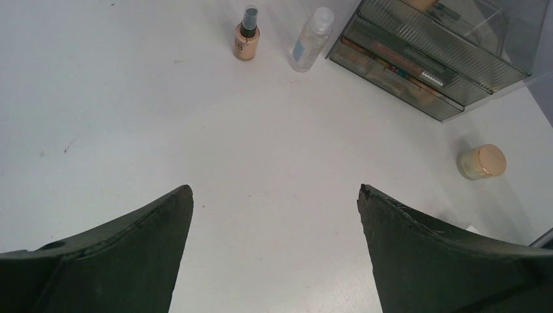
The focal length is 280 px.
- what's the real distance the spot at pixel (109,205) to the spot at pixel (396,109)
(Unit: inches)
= 18.9
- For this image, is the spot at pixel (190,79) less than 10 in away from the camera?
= no
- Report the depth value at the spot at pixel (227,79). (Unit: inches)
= 17.6
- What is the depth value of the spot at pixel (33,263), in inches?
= 2.1
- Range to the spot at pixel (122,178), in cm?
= 37.8
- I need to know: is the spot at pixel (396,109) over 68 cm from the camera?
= no
